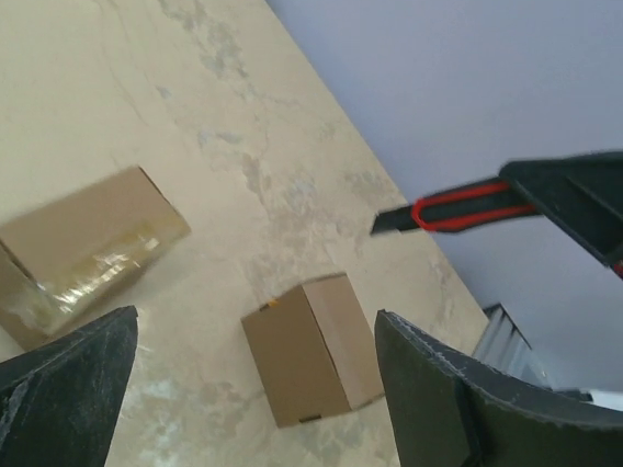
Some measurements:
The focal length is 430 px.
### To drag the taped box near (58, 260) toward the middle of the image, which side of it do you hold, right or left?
Right.

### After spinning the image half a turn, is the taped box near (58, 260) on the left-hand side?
No.

